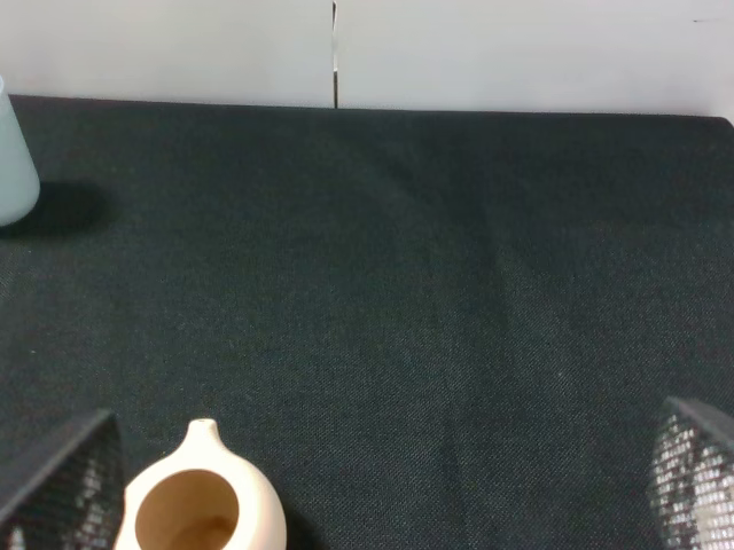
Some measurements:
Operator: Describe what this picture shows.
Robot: A dark cloth-like surface lies in front of a white panel, with a hollow cream-coloured object with a small spout-like point near the bottom left, part of a pale blue object at the left edge, and blurry textured gripper fingers in the lower corners.
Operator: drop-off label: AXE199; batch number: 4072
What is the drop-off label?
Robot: The drop-off label is AXE199.
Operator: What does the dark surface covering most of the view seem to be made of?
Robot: It seems to be made of woven fabric.
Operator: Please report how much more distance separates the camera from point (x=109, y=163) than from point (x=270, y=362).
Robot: 12.6 cm.
